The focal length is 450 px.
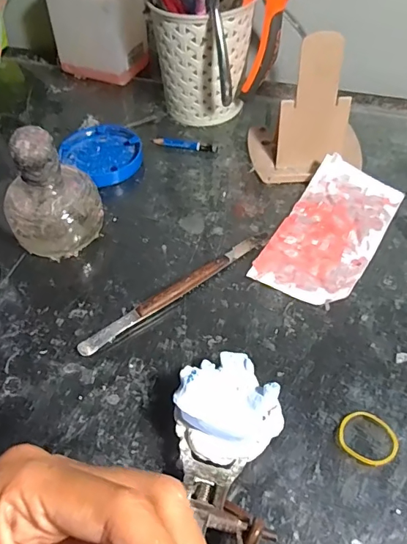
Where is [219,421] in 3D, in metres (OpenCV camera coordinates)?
(0.009, 0.083, 0.246)

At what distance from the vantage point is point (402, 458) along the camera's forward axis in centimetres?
26.7

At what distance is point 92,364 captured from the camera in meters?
0.305

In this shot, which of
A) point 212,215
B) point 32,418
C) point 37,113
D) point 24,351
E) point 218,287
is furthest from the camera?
point 37,113

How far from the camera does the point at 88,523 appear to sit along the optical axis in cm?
11.5

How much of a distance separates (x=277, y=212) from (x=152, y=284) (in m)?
0.129

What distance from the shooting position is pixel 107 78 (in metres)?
0.527

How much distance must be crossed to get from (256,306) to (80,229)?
0.155 metres

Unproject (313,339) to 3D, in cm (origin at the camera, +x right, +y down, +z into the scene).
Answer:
(7.6, 4.7, 31.8)

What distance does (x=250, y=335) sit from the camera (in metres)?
0.319

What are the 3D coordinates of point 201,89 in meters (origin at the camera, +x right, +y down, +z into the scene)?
(-0.002, -0.175, 0.443)

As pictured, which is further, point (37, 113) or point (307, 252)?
point (37, 113)

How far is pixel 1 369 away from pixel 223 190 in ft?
0.789

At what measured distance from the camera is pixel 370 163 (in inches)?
17.00

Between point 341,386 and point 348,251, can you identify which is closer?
point 341,386

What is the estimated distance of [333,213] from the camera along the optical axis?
15.34 inches

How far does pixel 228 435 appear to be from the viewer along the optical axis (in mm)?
243

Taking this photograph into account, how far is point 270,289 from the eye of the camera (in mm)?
343

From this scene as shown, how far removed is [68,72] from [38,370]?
0.389 m

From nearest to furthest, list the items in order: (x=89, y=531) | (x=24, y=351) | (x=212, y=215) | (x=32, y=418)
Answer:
(x=89, y=531)
(x=32, y=418)
(x=24, y=351)
(x=212, y=215)

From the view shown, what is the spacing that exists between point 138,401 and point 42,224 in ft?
0.499

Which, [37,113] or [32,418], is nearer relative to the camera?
[32,418]

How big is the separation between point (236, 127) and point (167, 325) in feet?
0.847
